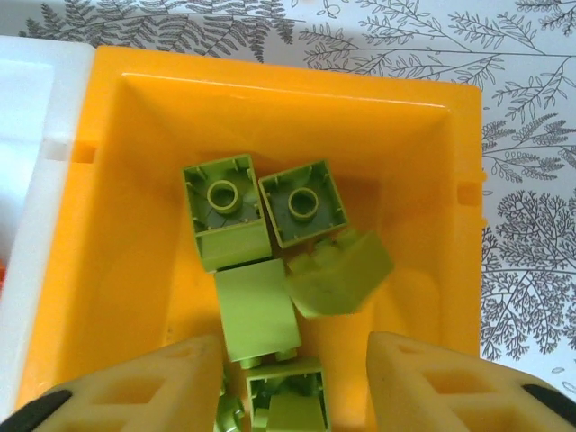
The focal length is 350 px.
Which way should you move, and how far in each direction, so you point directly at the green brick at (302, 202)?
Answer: Right by 0.005m, then up by 0.012m
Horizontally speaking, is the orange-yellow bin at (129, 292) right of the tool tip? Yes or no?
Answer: No
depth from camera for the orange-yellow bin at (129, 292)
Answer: 0.125m
